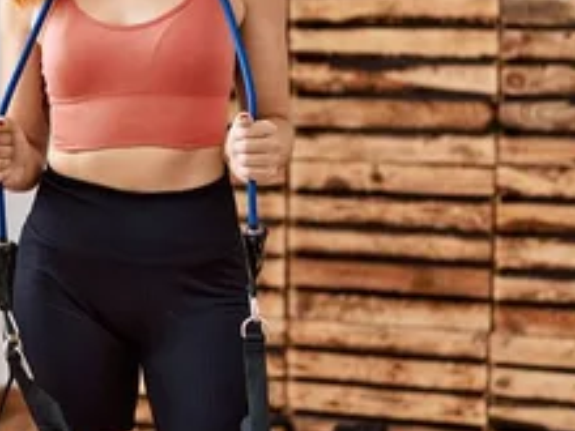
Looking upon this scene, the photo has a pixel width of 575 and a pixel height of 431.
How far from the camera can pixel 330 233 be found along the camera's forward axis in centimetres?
363

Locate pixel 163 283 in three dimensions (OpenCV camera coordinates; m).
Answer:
(-0.16, 0.09, 2.00)

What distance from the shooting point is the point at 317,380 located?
12.2ft

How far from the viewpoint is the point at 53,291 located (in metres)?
2.02

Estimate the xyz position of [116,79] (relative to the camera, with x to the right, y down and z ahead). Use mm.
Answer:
(-218, -174, 1983)

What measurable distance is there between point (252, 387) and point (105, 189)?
324 millimetres

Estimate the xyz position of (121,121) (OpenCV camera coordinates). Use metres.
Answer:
(-0.21, -0.12, 2.00)

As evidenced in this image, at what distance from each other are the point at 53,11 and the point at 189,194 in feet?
0.97

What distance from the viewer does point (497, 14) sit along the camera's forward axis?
3469 millimetres

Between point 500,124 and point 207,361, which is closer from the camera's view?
point 207,361

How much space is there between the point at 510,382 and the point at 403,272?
0.34m

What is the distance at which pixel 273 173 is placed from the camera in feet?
6.52

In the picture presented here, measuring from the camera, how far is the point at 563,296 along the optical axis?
3.55 m

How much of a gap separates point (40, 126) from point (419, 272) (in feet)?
5.40

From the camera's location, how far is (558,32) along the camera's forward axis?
3460mm

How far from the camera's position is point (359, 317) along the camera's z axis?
144 inches

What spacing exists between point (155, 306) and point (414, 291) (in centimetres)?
168

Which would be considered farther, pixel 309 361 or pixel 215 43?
pixel 309 361

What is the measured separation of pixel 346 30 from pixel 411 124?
258mm

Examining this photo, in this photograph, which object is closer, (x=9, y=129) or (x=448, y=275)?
(x=9, y=129)

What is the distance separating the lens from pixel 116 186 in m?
2.02
